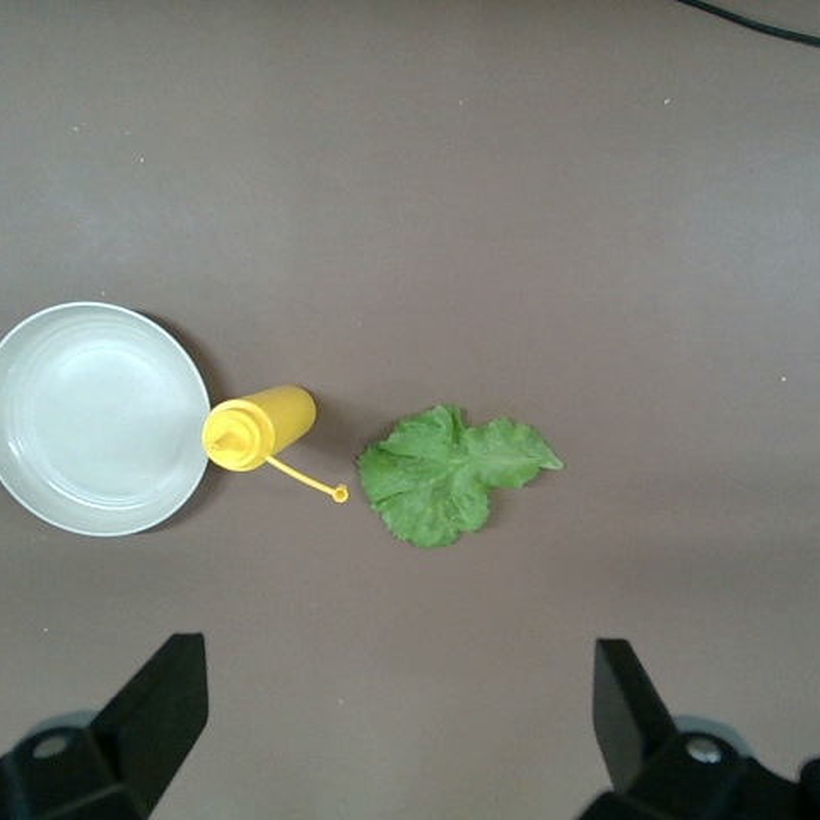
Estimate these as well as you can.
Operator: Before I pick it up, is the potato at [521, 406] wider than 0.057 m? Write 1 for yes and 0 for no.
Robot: This photo doesn't show any potato.
